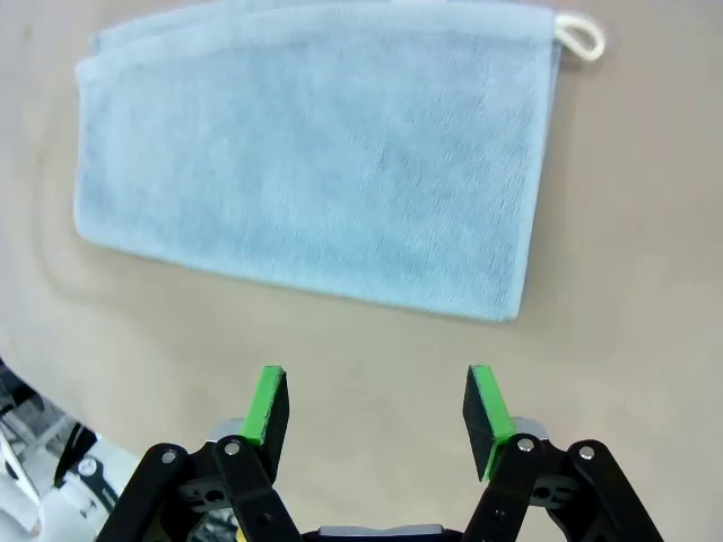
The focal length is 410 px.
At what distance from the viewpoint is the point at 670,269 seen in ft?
0.621

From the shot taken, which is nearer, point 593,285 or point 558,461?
point 558,461

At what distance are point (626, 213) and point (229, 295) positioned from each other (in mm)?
262

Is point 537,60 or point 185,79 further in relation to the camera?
point 185,79

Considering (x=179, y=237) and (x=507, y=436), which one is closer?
(x=507, y=436)

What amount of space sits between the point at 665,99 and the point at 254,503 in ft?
0.820

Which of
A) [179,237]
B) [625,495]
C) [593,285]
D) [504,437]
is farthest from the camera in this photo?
[179,237]

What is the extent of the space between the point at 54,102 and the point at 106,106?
9.3cm

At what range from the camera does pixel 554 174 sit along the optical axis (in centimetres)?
19.6

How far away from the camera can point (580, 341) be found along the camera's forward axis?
22.0 cm

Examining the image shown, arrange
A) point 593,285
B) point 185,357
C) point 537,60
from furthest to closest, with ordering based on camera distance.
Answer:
point 185,357
point 593,285
point 537,60

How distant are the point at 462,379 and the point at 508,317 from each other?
0.183 feet

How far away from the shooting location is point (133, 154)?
270mm

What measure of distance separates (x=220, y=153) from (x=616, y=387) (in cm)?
29.8

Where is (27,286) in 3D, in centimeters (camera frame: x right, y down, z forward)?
(-42.0, 0.7, 39.1)

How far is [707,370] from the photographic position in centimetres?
19.7

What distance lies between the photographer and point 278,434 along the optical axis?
118 millimetres

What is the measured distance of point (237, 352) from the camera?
0.302 meters

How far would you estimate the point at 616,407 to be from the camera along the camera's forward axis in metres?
0.226

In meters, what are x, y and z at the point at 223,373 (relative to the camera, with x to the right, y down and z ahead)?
(-0.113, 0.075, 0.315)

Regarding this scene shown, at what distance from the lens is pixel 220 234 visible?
0.880 ft

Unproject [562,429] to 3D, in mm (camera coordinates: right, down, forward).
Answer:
(135, 101, 243)

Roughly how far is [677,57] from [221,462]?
271mm
